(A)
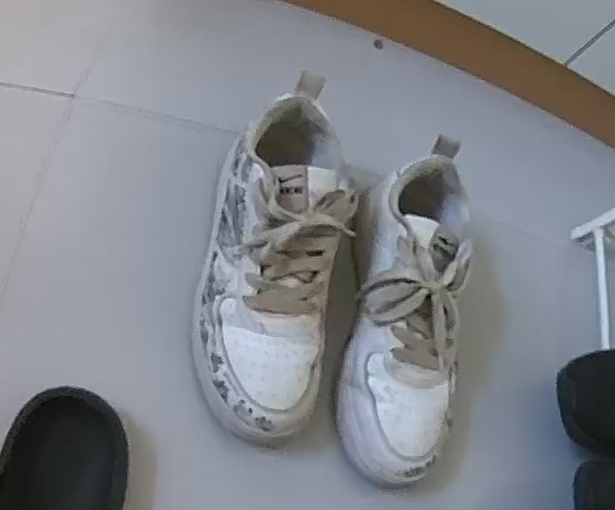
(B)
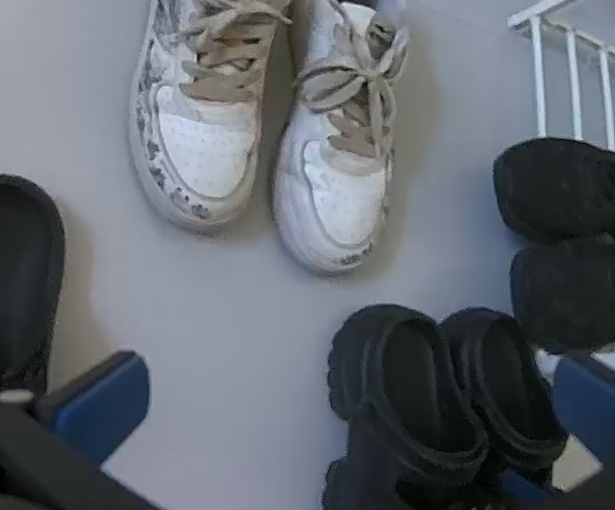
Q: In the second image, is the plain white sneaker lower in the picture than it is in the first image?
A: No.
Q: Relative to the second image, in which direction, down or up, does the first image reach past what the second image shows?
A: Up.
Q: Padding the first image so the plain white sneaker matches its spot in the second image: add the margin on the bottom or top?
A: Bottom.
